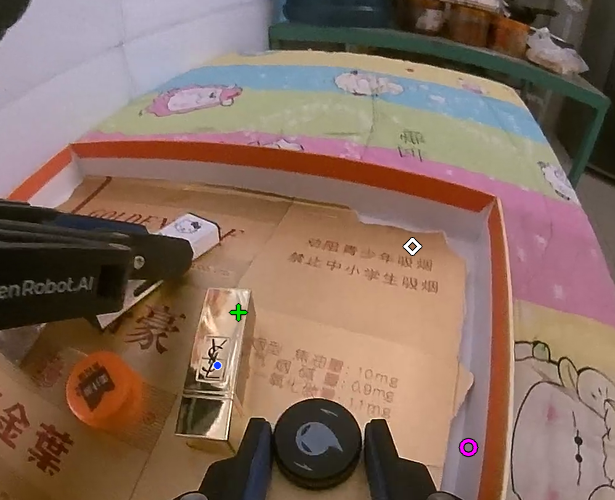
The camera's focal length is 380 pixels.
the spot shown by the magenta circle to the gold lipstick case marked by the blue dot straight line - 9.2cm
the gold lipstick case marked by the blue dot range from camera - 12.1cm
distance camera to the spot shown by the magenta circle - 11.0cm
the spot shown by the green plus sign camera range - 13.7cm
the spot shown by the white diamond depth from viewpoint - 19.5cm
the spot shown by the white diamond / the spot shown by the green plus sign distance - 10.2cm
